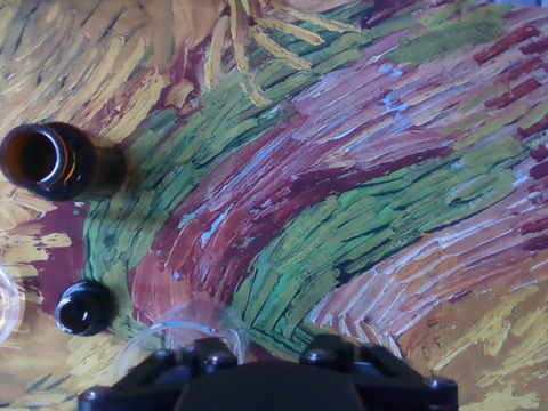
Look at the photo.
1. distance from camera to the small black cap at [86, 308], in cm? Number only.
41.1
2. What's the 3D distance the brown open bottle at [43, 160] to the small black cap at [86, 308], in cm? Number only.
13.2
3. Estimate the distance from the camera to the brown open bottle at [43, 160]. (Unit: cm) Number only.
34.0
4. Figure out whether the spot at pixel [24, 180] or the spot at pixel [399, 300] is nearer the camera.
spot at pixel [24, 180]
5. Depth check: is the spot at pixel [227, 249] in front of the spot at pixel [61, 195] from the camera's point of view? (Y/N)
N
